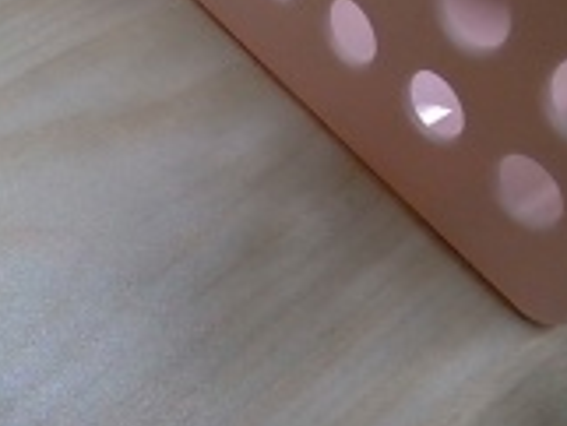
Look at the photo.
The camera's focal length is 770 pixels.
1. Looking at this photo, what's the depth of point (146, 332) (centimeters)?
10.3
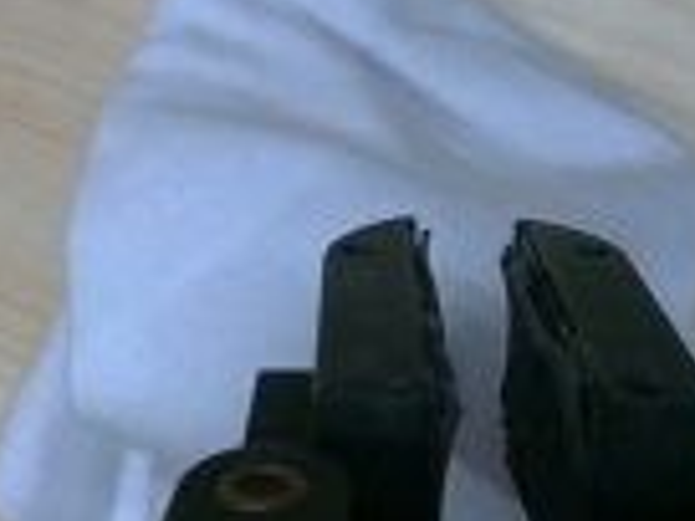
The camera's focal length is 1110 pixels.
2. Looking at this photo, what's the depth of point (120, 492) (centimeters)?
17.5
